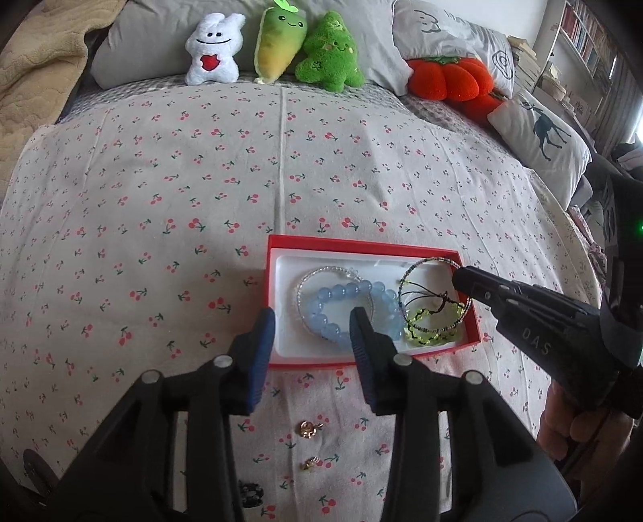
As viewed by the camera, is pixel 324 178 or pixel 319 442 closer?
pixel 319 442

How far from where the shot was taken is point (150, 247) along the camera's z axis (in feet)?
0.674

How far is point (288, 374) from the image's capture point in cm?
18.1

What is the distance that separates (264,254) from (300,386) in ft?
0.398

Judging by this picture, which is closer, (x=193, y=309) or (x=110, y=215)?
(x=193, y=309)

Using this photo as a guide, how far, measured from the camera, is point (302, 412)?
163 millimetres

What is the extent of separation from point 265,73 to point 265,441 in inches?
22.88

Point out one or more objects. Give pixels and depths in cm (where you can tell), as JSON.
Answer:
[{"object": "orange pumpkin cushion", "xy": [449, 80], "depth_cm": 52.2}, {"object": "deer pillow", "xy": [539, 133]}, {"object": "clear bead bracelet", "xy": [305, 281]}, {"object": "blue bead bracelet", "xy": [364, 287]}, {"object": "red box", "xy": [361, 244], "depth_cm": 19.1}]

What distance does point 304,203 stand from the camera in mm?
265

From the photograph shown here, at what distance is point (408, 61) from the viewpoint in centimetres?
59.9

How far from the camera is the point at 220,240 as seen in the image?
0.224 metres

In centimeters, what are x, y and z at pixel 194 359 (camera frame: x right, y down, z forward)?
(-9.0, 8.3, 16.3)

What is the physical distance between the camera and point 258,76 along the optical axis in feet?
1.406

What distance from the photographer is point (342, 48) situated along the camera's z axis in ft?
1.285

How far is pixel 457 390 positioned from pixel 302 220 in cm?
21.4

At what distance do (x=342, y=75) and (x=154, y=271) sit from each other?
0.516 meters

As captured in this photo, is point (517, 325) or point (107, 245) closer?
point (517, 325)

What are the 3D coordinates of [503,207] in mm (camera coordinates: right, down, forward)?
(384, -91, 378)
